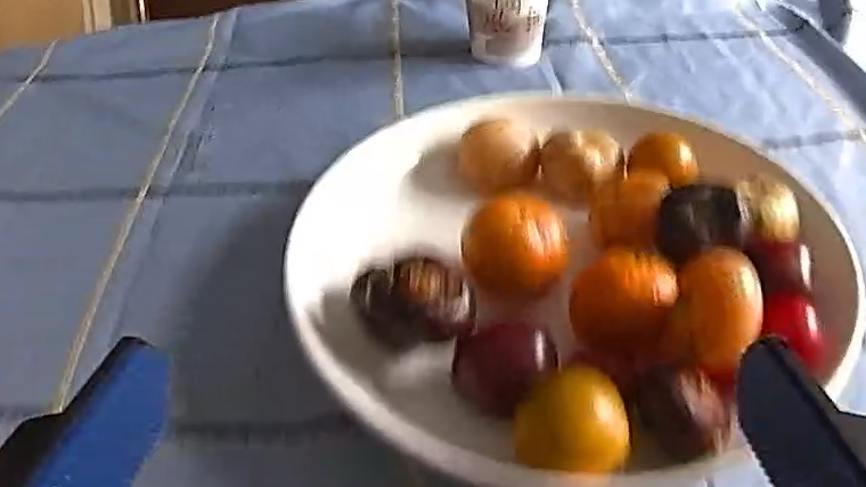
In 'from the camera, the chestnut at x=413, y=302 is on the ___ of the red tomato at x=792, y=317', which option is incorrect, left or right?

Right

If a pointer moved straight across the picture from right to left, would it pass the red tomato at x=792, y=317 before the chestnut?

Yes

